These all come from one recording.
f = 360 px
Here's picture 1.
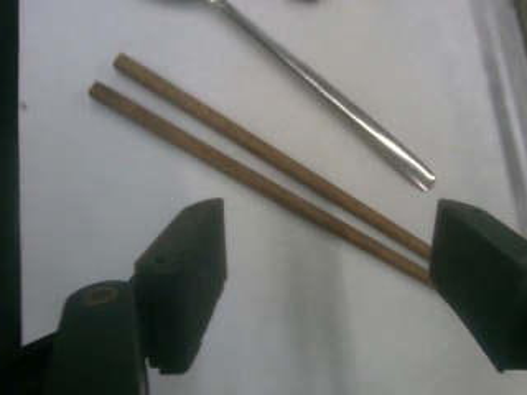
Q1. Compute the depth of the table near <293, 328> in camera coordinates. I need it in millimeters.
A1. About 147 millimetres.

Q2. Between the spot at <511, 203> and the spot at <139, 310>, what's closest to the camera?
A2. The spot at <139, 310>.

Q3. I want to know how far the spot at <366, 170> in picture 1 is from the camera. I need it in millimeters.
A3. About 158 millimetres.

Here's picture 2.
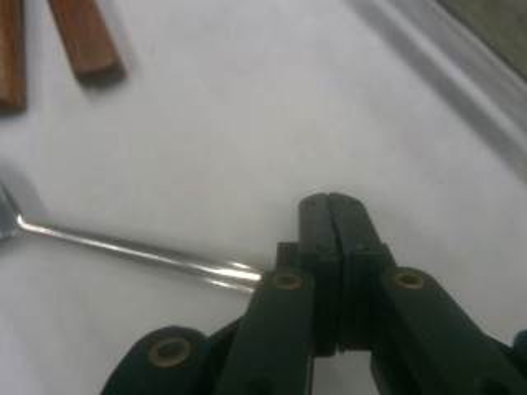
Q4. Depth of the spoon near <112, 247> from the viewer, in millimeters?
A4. About 123 millimetres.

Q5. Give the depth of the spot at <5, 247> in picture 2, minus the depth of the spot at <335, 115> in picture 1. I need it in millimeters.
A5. -33 millimetres.

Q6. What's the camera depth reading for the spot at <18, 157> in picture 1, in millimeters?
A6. About 152 millimetres.

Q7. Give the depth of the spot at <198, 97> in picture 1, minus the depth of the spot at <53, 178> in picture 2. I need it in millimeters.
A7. 27 millimetres.

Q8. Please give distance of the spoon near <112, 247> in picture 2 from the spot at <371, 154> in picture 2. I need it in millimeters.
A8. About 91 millimetres.

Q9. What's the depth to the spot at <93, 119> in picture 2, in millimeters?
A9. About 135 millimetres.

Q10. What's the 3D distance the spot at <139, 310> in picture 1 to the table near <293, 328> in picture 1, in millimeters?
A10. About 93 millimetres.

